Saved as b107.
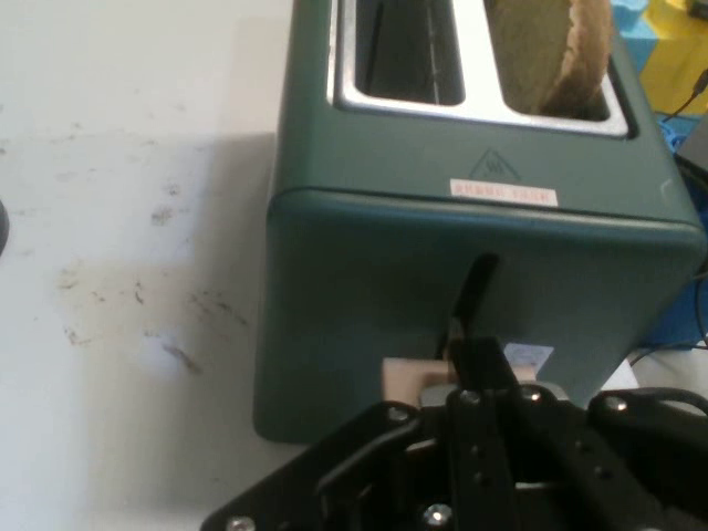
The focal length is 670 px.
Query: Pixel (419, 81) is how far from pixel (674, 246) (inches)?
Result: 5.2 in
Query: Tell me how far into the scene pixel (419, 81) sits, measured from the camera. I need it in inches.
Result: 11.1 in
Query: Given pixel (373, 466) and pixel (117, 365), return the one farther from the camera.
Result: pixel (117, 365)
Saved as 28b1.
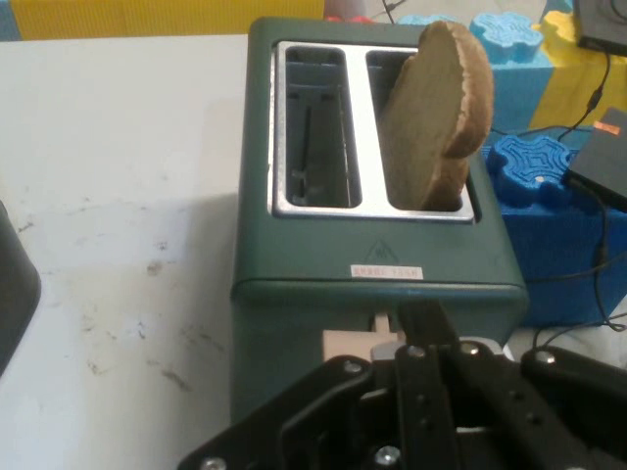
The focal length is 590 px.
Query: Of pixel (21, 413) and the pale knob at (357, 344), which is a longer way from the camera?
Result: pixel (21, 413)
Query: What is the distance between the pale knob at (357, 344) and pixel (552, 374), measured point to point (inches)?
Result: 4.6 in
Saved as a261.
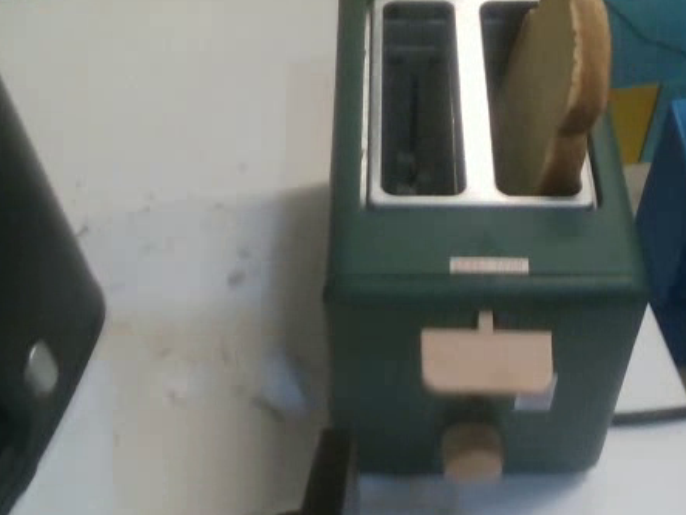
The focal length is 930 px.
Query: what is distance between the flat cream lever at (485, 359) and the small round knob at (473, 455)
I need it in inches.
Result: 3.0 in
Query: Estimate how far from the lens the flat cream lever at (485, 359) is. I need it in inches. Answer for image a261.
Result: 13.9 in
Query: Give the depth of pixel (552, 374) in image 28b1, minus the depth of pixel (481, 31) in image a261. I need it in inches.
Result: -13.1 in
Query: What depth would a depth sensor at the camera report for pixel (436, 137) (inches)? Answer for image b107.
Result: 7.8 in
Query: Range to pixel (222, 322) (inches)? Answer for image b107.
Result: 12.9 in
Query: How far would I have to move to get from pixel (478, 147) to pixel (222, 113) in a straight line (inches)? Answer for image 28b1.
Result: 13.2 in
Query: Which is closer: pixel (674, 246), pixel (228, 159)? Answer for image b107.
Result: pixel (674, 246)
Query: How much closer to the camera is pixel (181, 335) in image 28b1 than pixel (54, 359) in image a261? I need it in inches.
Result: 3.7 in
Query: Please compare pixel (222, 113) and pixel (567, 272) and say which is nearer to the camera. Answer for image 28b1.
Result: pixel (222, 113)
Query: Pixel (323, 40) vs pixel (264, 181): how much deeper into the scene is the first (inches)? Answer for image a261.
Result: 3.6 in
